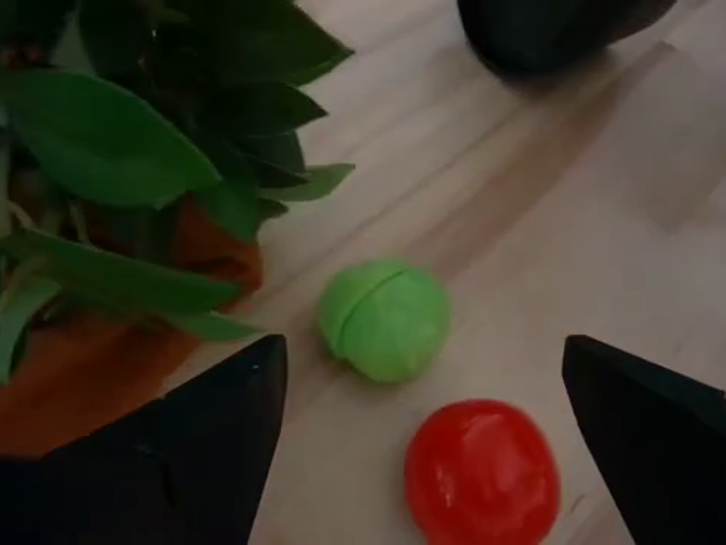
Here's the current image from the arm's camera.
gripper-frame up/down to the round red toy tomato at pixel column 481, row 470: Down: 58 mm
gripper advance to level with the round red toy tomato at pixel column 481, row 470: 32 mm
the round red toy tomato at pixel column 481, row 470 left-right offset: Right: 22 mm
